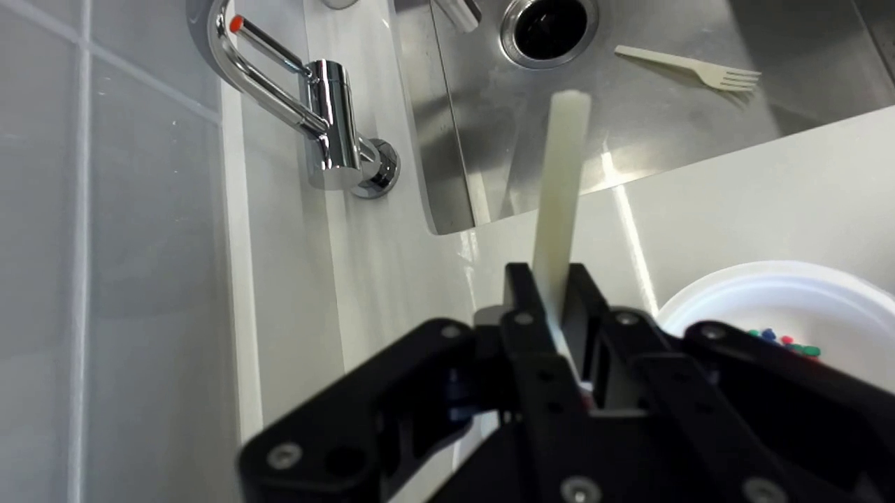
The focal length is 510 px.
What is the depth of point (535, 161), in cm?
59.0
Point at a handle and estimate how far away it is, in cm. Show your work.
Location: (645, 54)
Opposite edges: (615, 49), (694, 64)
Span in the image = sqrt((694 - 615)^2 + (64 - 49)^2) = 80 px
Real span ≈ 8.5 cm
Distance = focal length * real span / span in the image = 510 * 8.5 / 80 = 54.2 cm
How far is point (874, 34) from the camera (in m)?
0.483
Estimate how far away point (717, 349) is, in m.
0.114
